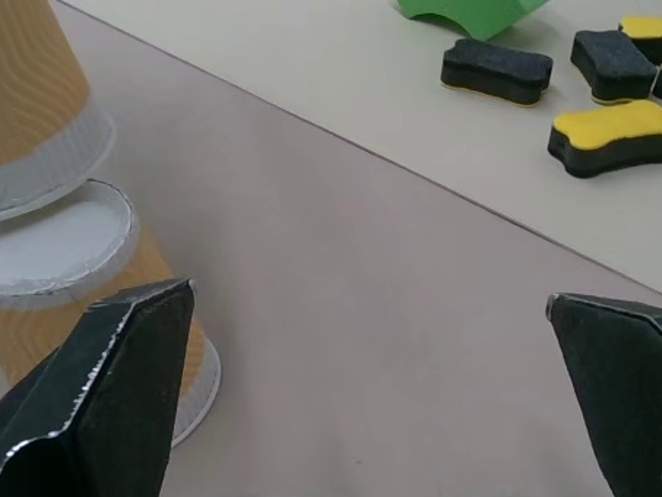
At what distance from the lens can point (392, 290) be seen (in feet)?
0.881

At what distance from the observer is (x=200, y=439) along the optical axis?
0.215 meters

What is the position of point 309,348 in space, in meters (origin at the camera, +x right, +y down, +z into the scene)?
(-0.009, 0.043, 0.244)

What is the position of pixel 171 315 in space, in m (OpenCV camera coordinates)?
(-0.025, 0.010, 0.089)

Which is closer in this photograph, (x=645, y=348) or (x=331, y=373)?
(x=645, y=348)

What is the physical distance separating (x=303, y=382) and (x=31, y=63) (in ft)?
0.478

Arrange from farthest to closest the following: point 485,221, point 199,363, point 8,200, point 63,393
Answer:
point 485,221 → point 199,363 → point 8,200 → point 63,393

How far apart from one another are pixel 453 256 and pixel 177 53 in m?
0.313

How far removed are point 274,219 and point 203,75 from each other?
0.189 meters

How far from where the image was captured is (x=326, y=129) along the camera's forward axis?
1.249 feet

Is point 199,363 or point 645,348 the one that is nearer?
point 645,348

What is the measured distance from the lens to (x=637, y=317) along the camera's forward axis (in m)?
0.076

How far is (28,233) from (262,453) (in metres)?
0.110

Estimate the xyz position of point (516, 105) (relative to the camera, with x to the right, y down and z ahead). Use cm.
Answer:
(12.5, -9.6, 39.0)

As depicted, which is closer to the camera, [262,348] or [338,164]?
[262,348]

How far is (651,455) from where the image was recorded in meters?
0.073

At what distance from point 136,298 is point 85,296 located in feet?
0.314

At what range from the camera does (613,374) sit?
8.2 centimetres

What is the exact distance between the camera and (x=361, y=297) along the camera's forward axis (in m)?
0.266

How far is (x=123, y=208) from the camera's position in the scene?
18.4cm

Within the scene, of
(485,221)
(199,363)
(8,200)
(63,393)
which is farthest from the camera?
(485,221)

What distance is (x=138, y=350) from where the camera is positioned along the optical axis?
7.2 cm

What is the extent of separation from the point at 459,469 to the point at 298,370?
2.91 inches
